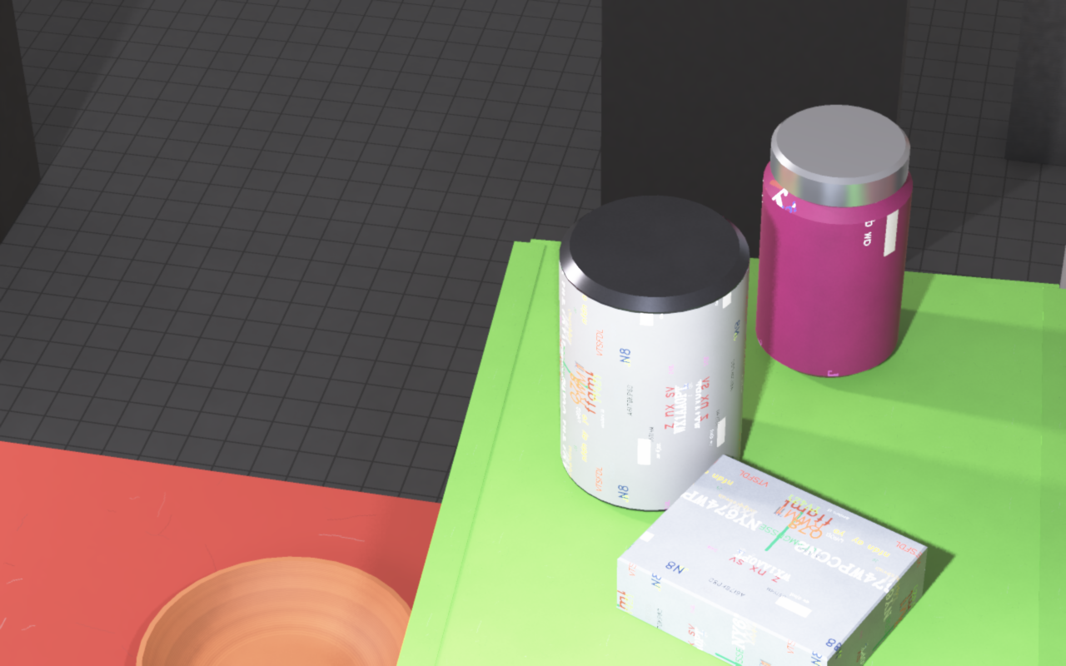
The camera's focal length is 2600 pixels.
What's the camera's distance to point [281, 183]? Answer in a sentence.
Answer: The estimated depth of point [281, 183] from the camera is 10.4 ft.
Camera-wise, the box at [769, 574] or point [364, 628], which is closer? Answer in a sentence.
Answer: Out of the box at [769, 574] and point [364, 628], closest to the camera is the box at [769, 574].
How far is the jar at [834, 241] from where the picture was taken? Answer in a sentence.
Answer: Relative to the camera, the jar at [834, 241] sits at a depth of 3.5 ft.
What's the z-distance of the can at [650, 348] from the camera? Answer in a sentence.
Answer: The can at [650, 348] has a depth from the camera of 3.3 ft.
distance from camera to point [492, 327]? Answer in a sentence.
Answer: The depth of point [492, 327] is 3.8 ft.
